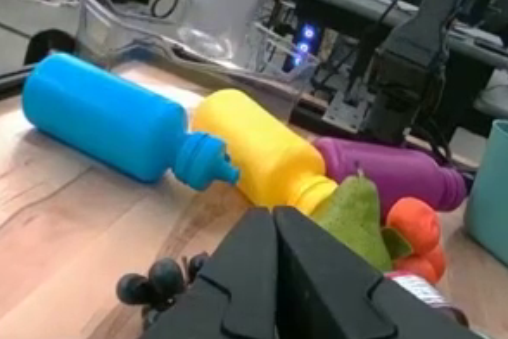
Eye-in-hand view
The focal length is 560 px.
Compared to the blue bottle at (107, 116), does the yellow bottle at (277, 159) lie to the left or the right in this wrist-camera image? Right.
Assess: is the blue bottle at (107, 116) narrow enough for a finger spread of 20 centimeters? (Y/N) Y.
